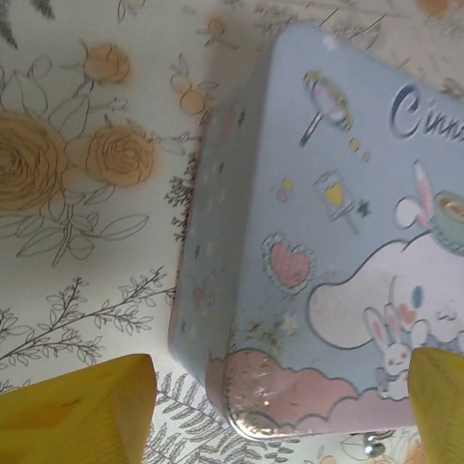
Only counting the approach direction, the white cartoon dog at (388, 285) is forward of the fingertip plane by 4 cm.
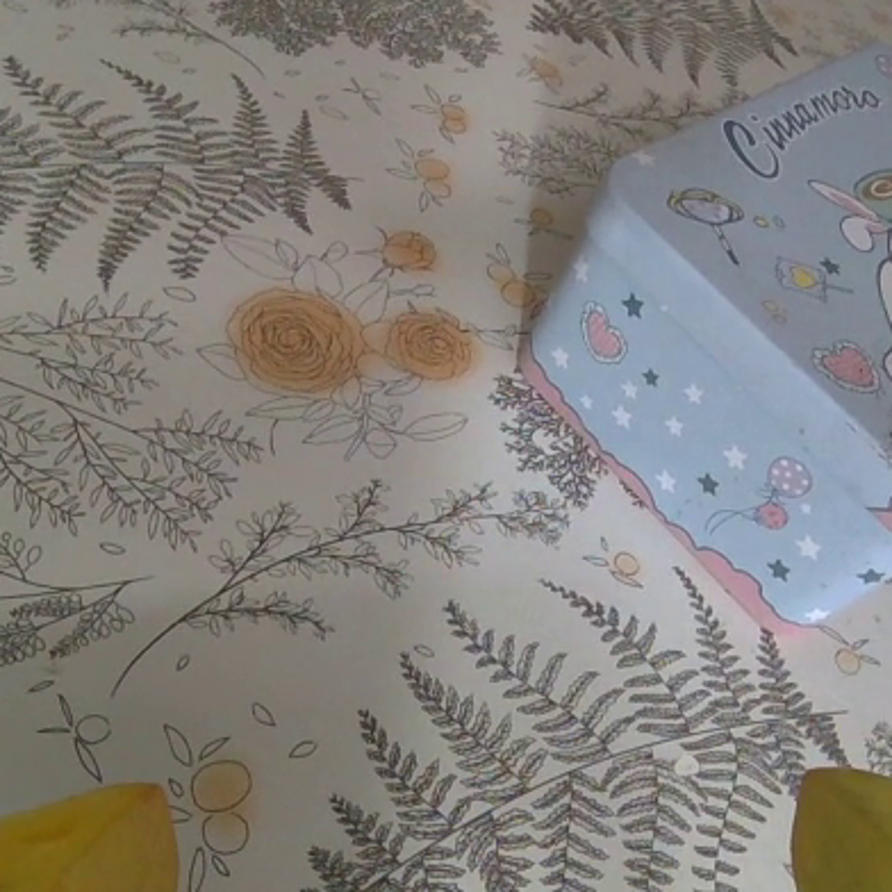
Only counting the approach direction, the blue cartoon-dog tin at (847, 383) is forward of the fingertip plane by 13 cm.
